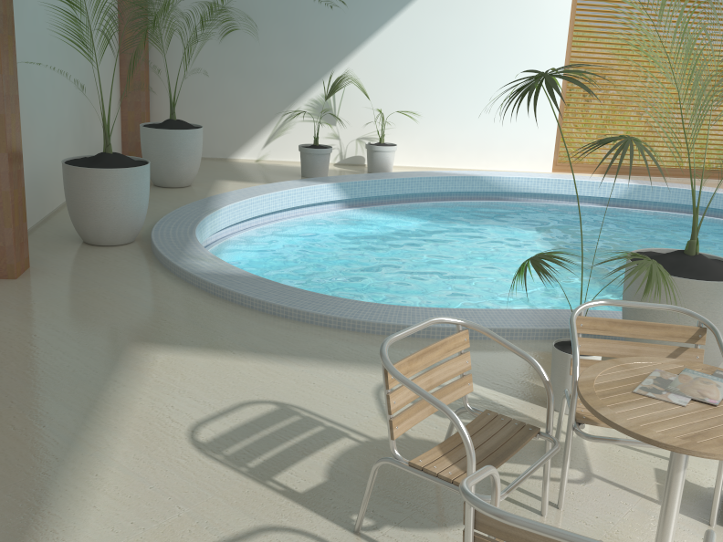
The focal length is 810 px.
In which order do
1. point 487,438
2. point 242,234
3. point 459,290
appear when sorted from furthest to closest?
point 242,234
point 459,290
point 487,438

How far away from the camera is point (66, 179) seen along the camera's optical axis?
631cm

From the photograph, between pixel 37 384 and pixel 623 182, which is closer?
pixel 37 384

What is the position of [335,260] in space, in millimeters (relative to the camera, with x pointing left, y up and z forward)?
(234, 96, 7371)

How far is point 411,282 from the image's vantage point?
6.85 m

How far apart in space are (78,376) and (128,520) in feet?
4.42

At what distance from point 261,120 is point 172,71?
4.12 feet

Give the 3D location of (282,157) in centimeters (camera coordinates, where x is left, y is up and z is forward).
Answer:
(104, 151, 1078)

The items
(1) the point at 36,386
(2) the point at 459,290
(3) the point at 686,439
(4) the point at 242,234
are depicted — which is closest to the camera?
(3) the point at 686,439

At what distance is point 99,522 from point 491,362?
2.36 metres

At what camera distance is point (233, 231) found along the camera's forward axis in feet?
26.7

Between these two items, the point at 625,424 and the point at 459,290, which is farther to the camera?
the point at 459,290

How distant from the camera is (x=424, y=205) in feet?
32.4

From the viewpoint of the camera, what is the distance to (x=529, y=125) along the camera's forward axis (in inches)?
429

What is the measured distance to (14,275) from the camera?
18.3 feet

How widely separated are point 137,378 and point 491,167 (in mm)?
7700

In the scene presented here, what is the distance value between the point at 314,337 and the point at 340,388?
714 millimetres

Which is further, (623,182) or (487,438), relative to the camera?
(623,182)

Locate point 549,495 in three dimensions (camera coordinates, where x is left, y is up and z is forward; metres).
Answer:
(-0.77, -0.92, 3.29)

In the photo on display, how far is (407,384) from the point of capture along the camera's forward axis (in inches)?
105

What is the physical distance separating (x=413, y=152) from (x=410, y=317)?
6.19 metres

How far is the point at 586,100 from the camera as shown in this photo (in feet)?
60.1

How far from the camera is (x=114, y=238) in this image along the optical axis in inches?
254
